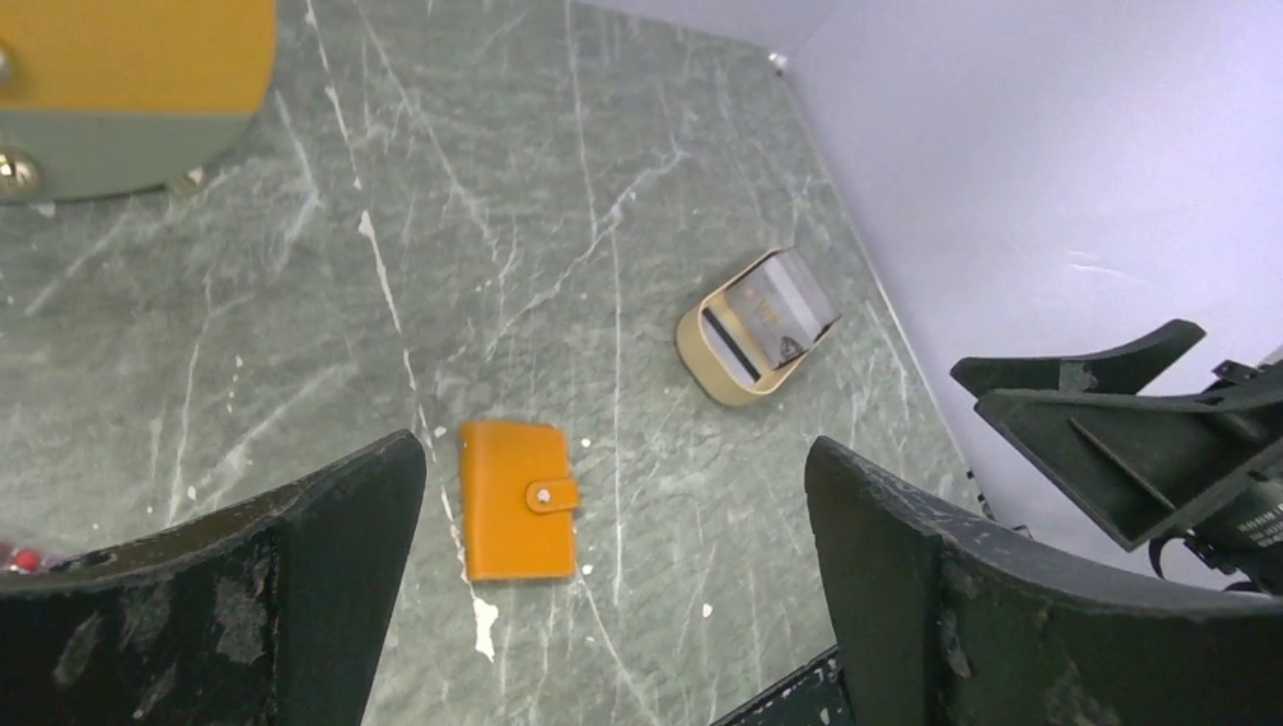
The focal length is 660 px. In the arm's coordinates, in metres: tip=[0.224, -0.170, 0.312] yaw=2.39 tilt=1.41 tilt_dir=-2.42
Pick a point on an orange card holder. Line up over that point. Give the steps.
Orange card holder: pixel (515, 454)
Where the gripper would land: (349, 607)
Gap right in the image ≈ 0.084 m
Gap up in the image ≈ 0.107 m
Image right, in the arm's axes = (cos(yaw), sin(yaw)) = (cos(2.39), sin(2.39)) = (-0.731, 0.683)
Image up, in the arm's axes = (-sin(yaw), cos(yaw)) = (-0.683, -0.731)
Move = gap right · image right + gap up · image up = 0.084 · (-0.731, 0.683) + 0.107 · (-0.683, -0.731) = (-0.134, -0.021) m
Target = tip + move = (0.224, -0.170) + (-0.134, -0.021) = (0.090, -0.191) m
Distance to move = √((-0.134)² + (-0.021)²) = 0.136 m
Lined up already (within 0.02 m)? 0.136 ≥ 0.02, so no
